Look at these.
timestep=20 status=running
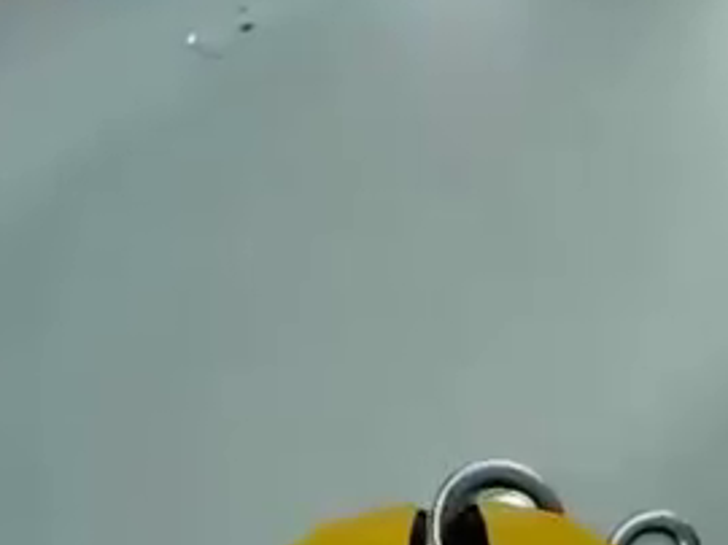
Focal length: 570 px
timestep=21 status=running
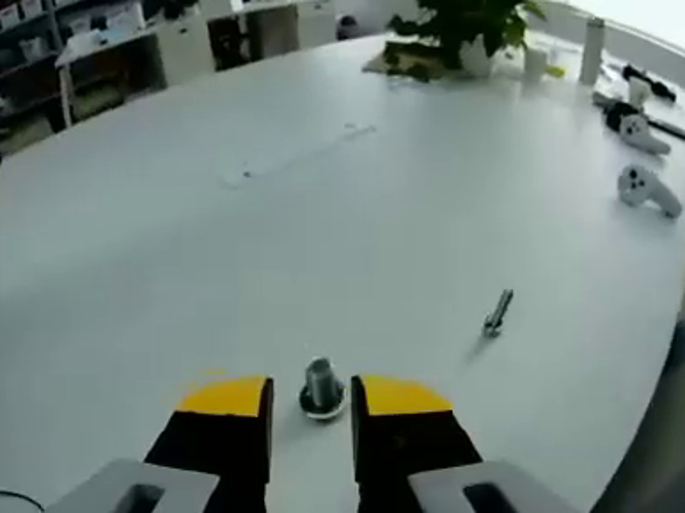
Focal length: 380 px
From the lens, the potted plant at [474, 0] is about 28.1 inches away.
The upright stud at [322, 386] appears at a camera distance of 9.8 inches.
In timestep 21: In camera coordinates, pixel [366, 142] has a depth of 24.1 inches.
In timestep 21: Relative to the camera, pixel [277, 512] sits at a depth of 8.9 inches.
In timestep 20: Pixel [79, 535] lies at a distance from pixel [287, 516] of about 3.6 inches.
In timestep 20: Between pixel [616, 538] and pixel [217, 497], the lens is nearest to pixel [616, 538].
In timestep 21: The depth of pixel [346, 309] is 14.4 inches.
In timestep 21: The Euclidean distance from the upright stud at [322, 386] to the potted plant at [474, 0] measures 35.5 inches.
